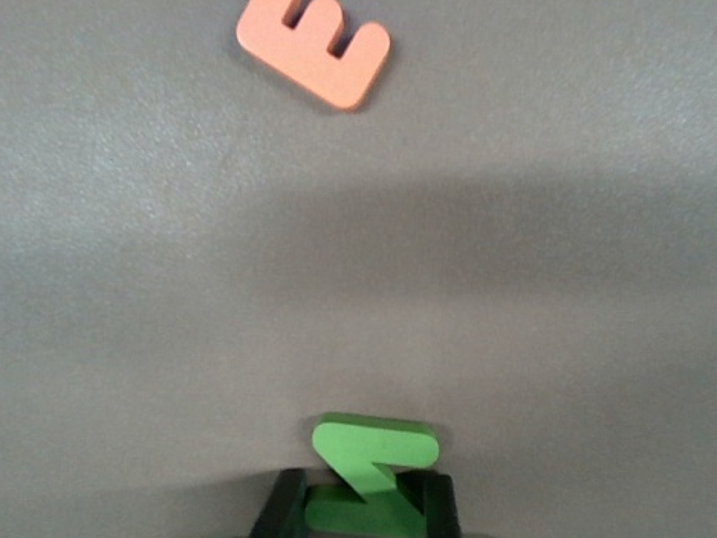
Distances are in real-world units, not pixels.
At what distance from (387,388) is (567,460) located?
0.175 feet

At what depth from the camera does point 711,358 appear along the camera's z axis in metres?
0.150

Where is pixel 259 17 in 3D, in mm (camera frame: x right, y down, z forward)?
(-22, -55, 135)

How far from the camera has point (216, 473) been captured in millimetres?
155

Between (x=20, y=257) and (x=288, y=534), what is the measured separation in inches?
3.65

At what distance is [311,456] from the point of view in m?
0.155

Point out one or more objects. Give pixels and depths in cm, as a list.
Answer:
- green letter [370, 477]: 14.8 cm

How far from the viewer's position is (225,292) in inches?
5.90

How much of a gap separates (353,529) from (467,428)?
39 millimetres

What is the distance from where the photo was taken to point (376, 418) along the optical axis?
0.152 metres

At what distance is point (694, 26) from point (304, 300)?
117 millimetres

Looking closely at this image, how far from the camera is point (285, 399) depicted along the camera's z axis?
6.02 inches

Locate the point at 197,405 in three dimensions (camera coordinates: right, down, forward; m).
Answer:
(-0.041, 0.035, 0.153)

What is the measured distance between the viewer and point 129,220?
14.8cm

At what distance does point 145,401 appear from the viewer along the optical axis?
0.153m
